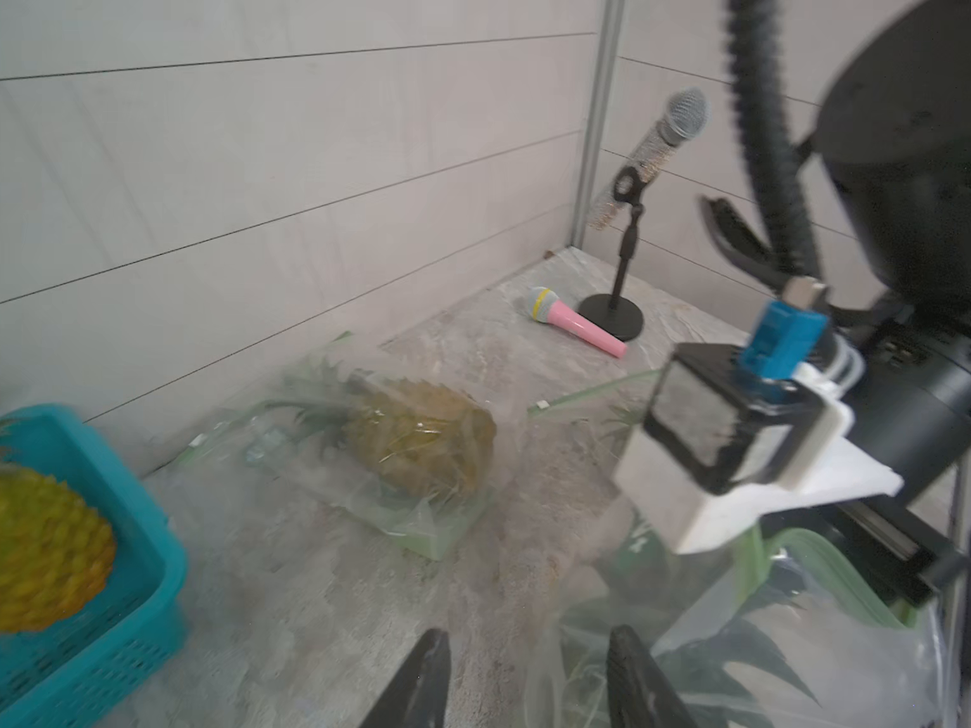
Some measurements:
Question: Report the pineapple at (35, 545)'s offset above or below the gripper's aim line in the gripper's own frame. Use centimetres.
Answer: down by 14 centimetres

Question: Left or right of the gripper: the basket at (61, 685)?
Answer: left

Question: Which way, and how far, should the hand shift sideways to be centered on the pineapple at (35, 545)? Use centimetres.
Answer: left by 36 centimetres

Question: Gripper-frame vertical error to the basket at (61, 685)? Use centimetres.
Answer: down by 16 centimetres

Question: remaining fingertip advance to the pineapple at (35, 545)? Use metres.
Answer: 0.17 metres

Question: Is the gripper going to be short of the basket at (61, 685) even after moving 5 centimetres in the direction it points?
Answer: yes

